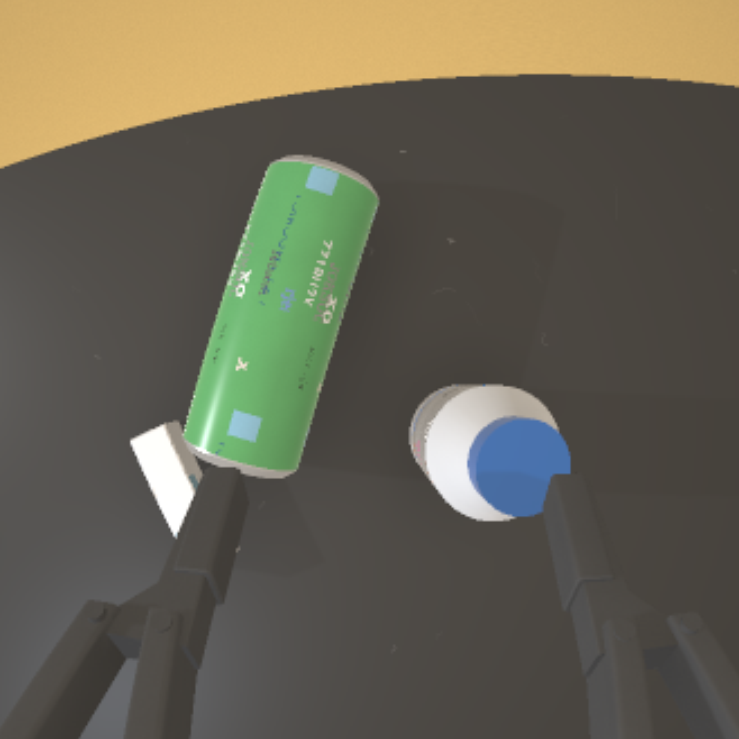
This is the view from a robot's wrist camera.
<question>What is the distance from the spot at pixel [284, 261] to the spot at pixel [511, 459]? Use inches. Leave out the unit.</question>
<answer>5</answer>
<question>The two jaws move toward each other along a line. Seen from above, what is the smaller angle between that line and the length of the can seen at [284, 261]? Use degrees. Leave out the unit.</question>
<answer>74</answer>
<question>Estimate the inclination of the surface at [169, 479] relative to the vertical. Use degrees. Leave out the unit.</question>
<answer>90</answer>
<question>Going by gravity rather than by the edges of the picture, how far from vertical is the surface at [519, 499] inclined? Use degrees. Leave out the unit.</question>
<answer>90</answer>
